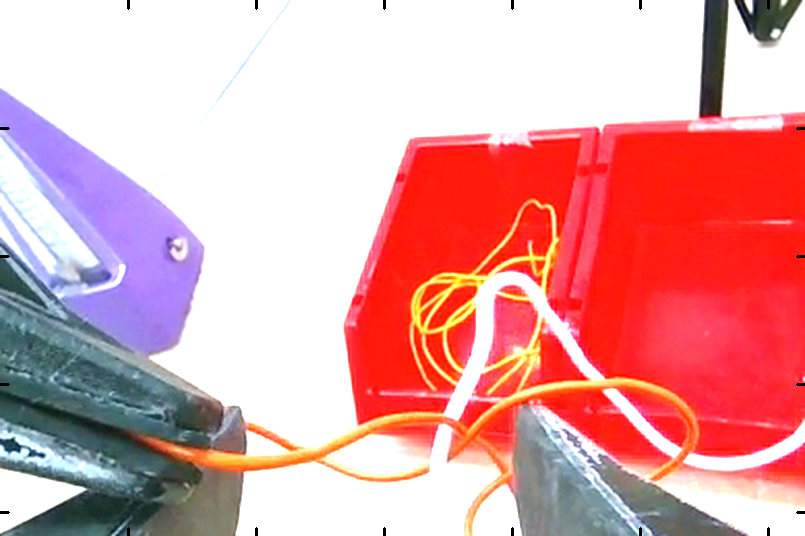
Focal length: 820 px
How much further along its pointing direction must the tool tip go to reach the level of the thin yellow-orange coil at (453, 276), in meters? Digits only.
0.264
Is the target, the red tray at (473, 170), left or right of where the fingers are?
right
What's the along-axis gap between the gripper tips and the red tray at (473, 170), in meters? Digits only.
0.315
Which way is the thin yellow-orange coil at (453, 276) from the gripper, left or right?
right
